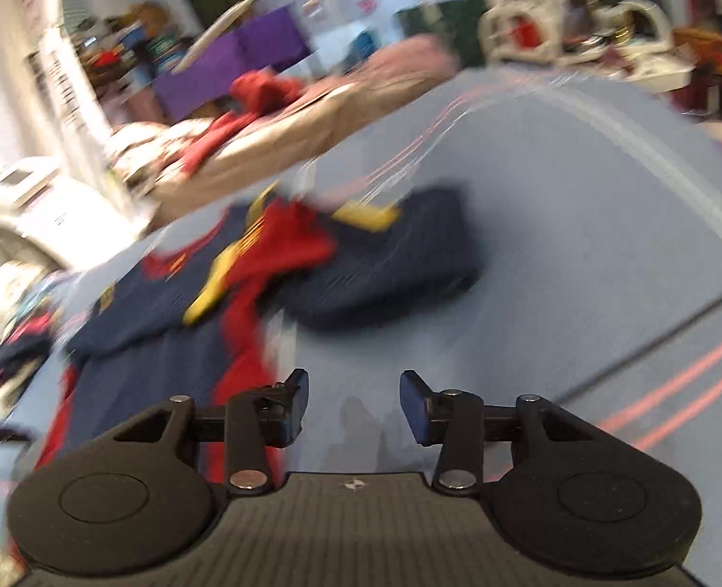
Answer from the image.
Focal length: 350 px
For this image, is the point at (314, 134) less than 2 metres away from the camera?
yes
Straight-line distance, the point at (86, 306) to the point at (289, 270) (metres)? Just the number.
0.497
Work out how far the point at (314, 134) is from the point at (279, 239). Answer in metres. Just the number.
0.857
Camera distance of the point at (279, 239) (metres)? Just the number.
0.287
